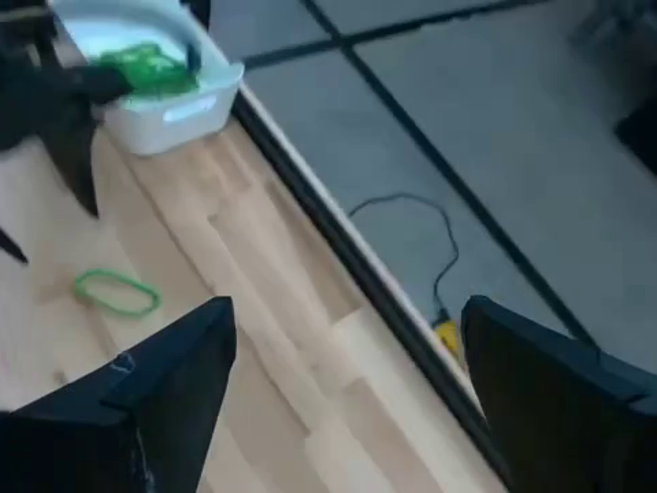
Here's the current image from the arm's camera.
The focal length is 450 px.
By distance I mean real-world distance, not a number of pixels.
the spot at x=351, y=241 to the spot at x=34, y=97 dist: 0.3 m
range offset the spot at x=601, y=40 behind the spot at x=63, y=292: 2.3 m
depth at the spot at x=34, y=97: 0.2 m
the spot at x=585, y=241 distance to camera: 1.9 m
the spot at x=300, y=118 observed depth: 1.7 m
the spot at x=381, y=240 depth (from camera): 1.6 m
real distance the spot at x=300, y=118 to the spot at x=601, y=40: 2.1 m
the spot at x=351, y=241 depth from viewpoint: 0.5 m
